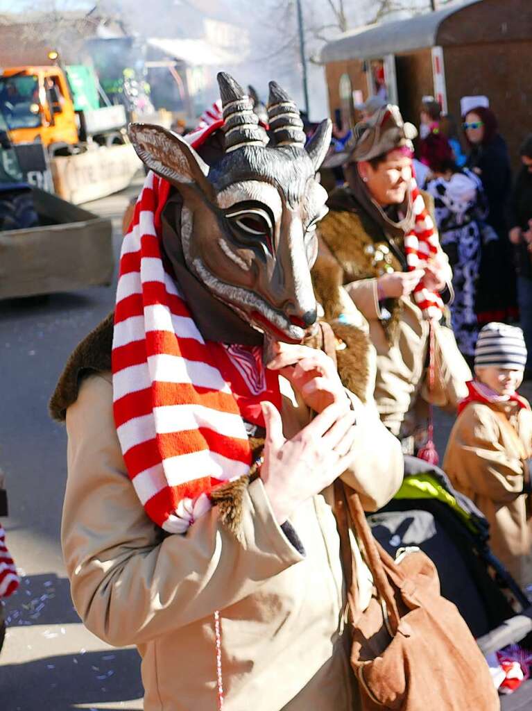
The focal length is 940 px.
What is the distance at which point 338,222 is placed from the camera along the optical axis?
3506 millimetres

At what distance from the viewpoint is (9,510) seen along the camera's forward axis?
538 centimetres

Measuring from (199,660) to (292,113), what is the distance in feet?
3.15

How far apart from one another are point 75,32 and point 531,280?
1654 inches

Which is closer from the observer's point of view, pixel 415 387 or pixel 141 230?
pixel 141 230

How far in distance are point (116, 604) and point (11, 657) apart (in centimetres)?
273

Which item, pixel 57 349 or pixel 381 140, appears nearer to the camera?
pixel 381 140

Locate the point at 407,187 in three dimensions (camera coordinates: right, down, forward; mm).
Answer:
(547, -651, 3619)

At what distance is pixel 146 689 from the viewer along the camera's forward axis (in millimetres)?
1707

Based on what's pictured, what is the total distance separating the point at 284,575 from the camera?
5.25ft

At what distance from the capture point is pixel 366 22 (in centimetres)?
3036

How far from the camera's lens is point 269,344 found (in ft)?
5.40

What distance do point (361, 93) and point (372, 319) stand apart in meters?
11.5

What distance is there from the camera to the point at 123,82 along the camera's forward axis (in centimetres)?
3981

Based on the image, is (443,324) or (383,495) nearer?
(383,495)

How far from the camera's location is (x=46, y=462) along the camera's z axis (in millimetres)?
6074

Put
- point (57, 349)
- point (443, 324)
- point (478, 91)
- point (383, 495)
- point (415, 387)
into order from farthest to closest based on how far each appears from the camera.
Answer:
1. point (478, 91)
2. point (57, 349)
3. point (443, 324)
4. point (415, 387)
5. point (383, 495)

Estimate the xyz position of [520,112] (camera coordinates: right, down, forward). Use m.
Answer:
(2.88, -2.74, 10.59)

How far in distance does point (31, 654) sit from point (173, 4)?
55084 millimetres

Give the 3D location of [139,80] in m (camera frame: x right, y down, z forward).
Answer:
(-5.59, -12.09, 41.22)

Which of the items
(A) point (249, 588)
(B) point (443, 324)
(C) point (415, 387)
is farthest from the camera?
(B) point (443, 324)

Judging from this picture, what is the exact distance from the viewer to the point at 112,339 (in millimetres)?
1679

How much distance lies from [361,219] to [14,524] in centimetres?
277
